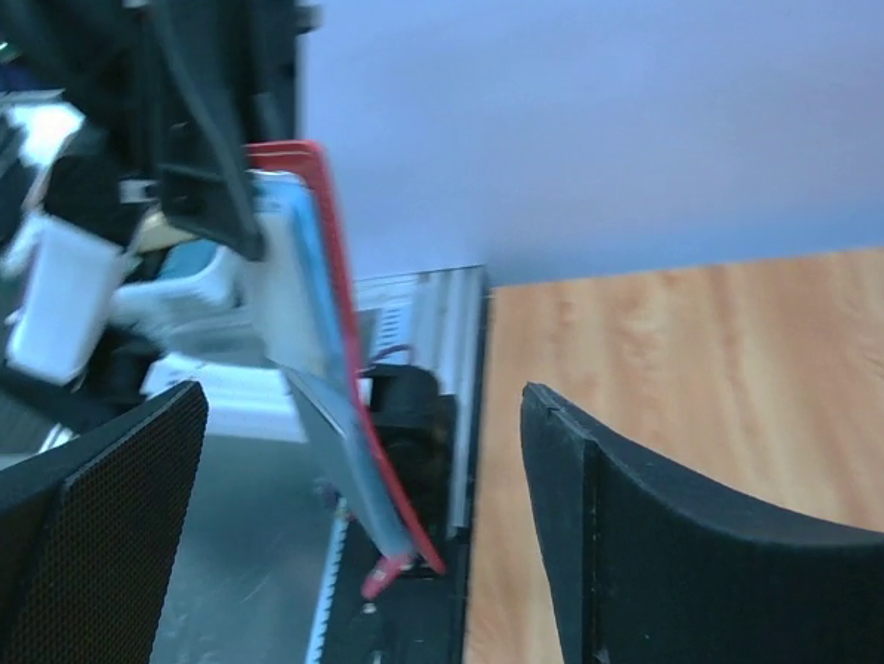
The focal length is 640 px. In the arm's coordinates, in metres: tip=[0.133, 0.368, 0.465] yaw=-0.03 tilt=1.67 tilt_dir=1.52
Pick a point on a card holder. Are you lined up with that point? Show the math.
Card holder: at (311, 304)
Going straight down, the gripper lands: below the picture
Offset right in the picture: about -0.021 m
Offset up in the picture: about 0.047 m
Picture right, in the arm's axes = (cos(yaw), sin(yaw)) = (cos(-0.03), sin(-0.03)) = (1.000, -0.030)
Picture up, in the arm's axes = (-sin(yaw), cos(yaw)) = (0.030, 1.000)
Move = offset right * picture right + offset up * picture up = -0.021 * (1.000, -0.030) + 0.047 * (0.030, 1.000) = (-0.020, 0.048) m
New position = tip + move = (0.133, 0.368) + (-0.020, 0.048) = (0.113, 0.416) m
Distance to move = sqrt((-0.020)^2 + 0.048^2) = 0.052 m
Lined up (within 0.02 m)? 0.052 >= 0.02, so no
